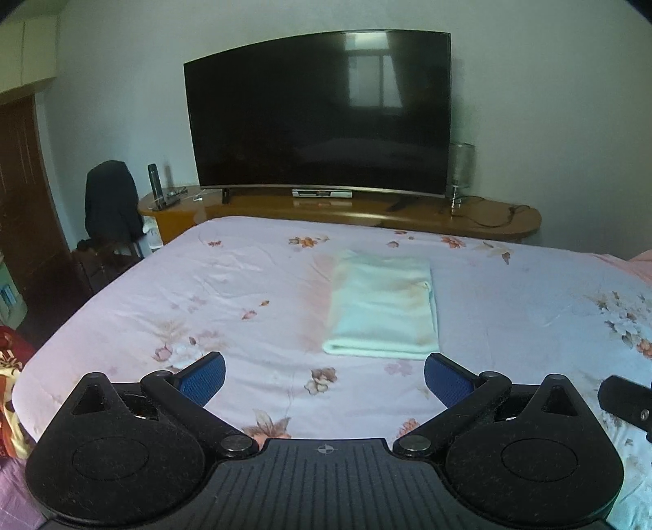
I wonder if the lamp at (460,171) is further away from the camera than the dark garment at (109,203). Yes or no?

No.

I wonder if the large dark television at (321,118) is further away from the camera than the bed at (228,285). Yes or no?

Yes.

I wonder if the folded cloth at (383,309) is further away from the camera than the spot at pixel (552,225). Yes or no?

No.

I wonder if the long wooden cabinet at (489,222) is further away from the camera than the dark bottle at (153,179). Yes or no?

No.

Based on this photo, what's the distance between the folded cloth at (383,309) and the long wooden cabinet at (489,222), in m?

0.848 metres.

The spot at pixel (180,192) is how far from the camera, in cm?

163.9 centimetres.

